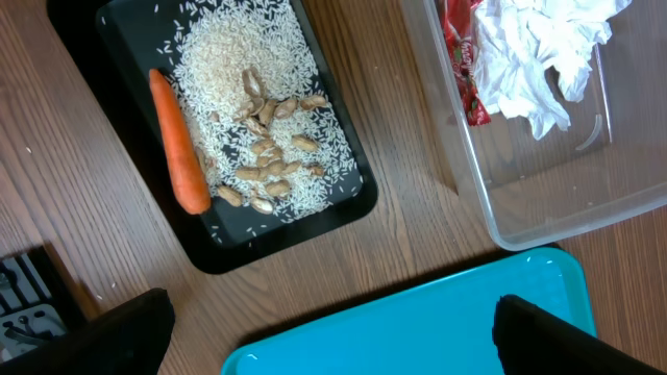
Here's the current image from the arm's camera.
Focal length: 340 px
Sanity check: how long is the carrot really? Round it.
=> 13cm
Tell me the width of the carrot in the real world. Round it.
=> 2cm
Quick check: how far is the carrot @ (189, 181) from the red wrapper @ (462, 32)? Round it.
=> 27cm
